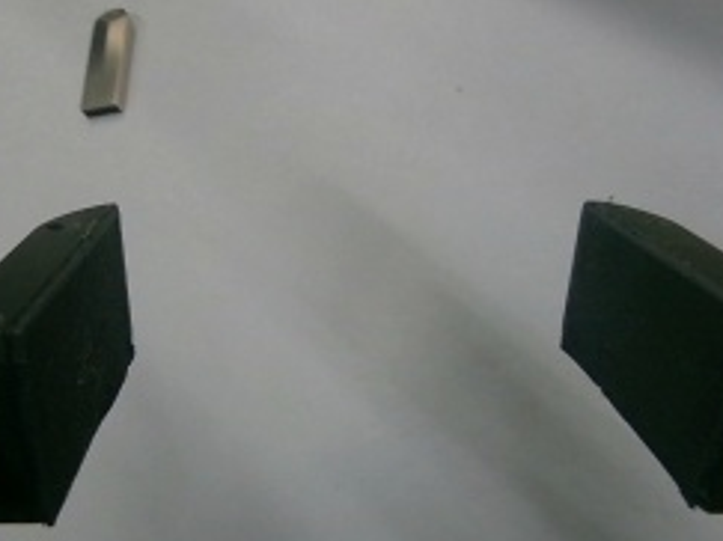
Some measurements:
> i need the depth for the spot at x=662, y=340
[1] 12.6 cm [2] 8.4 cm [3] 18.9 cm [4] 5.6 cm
2
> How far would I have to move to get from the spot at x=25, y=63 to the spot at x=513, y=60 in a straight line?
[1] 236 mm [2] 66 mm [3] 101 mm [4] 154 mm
4
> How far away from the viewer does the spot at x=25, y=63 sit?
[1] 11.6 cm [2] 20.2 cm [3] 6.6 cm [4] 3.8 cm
2
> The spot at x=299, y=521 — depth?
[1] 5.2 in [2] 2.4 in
1
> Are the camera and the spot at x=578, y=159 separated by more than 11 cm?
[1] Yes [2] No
1
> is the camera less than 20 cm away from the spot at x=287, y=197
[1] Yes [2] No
1
